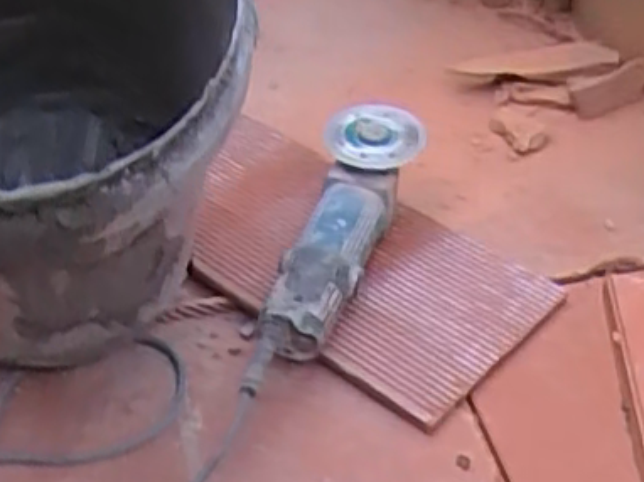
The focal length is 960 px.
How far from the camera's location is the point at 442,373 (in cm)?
79.9

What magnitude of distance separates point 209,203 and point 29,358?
28.0 cm

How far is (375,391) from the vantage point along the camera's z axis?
2.595 ft

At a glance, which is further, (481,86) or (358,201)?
(481,86)

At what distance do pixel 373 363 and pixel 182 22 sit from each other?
319mm

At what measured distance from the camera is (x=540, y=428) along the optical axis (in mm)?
789

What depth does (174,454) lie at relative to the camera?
0.753 meters

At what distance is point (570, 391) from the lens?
81.9cm

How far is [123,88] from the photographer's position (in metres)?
0.874

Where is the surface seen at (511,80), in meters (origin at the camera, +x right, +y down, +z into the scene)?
(0.236, -0.200, 1.190)

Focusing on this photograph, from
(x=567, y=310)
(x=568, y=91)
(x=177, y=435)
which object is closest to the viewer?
(x=177, y=435)

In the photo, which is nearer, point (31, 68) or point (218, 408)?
point (218, 408)

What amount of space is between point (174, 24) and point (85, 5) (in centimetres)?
11.5

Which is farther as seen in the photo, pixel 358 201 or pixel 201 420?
pixel 358 201

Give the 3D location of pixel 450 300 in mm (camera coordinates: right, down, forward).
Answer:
(117, 54, 870)

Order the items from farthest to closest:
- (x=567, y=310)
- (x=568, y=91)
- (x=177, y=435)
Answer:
(x=568, y=91) → (x=567, y=310) → (x=177, y=435)

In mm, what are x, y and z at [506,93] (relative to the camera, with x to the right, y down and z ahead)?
(229, -183, 1185)

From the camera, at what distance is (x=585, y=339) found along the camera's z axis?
0.853 m

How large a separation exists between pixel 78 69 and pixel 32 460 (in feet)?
1.162

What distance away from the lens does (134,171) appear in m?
0.548

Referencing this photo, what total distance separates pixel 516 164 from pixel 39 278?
62.7cm

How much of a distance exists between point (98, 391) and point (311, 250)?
218mm

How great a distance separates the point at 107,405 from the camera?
2.640ft
